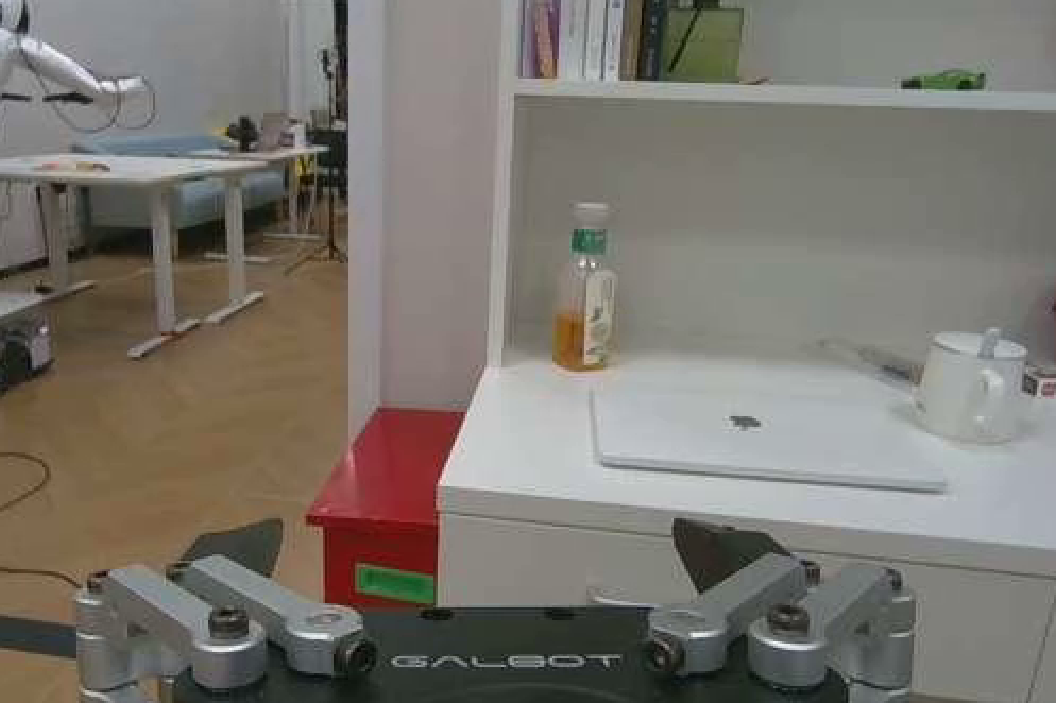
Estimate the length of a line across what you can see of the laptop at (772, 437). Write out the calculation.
Physical span ≈ 31.2 cm
Opposite edges: (593, 423), (919, 449)
Span in the image = sqrt((919 - 593)^2 + (449 - 423)^2) = 327 px
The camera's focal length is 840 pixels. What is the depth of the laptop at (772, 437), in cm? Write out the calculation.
Depth = focal length * physical span / span in the image = 840 * 31.2 / 327 = 80.1 cm
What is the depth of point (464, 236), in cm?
125.0
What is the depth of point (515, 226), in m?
1.077
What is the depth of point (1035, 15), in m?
1.037
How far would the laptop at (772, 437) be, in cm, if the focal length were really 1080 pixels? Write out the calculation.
Depth = focal length * physical span / span in the image = 1080 * 31.2 / 327 = 103.0 cm
